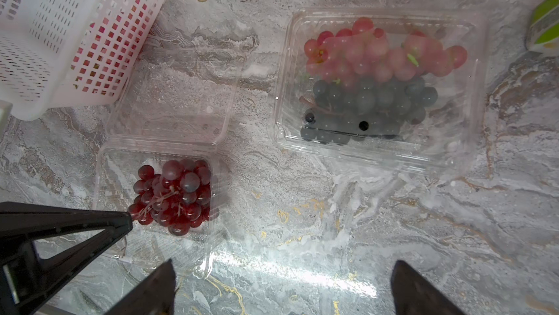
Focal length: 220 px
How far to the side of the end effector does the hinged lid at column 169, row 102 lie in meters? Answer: left by 0.165
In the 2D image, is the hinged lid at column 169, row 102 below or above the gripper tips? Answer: above
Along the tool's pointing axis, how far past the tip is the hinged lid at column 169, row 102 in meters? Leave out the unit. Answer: 0.255
